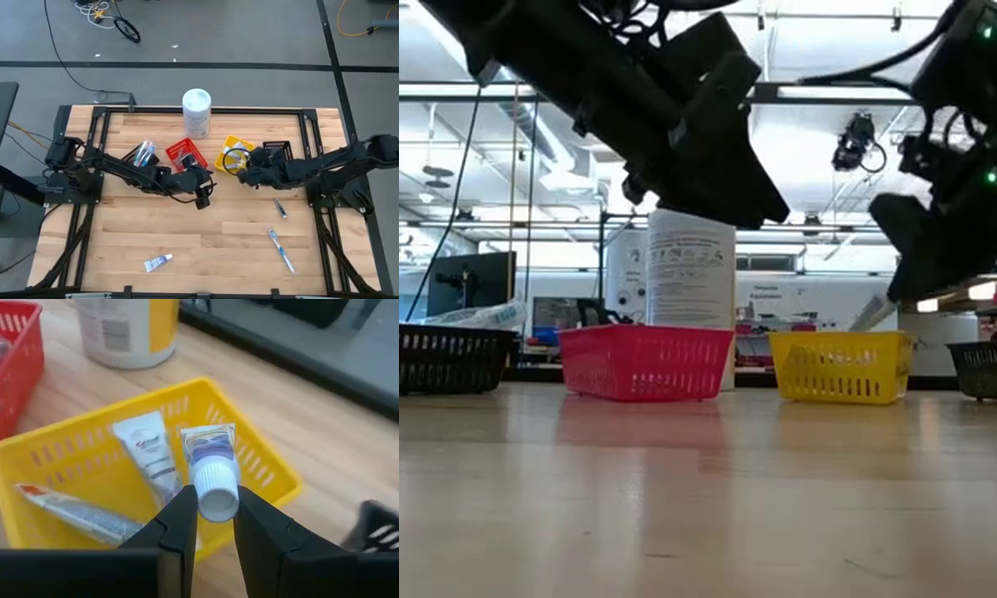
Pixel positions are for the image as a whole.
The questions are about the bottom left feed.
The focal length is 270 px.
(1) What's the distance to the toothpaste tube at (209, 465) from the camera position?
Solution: 10.4 centimetres
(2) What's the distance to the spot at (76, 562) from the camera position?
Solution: 3.3 centimetres
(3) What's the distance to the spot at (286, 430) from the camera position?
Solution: 26.9 centimetres
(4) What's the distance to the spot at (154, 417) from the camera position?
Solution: 19.7 centimetres
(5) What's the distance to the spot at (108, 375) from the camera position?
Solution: 28.1 centimetres
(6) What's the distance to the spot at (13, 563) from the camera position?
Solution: 3.3 centimetres
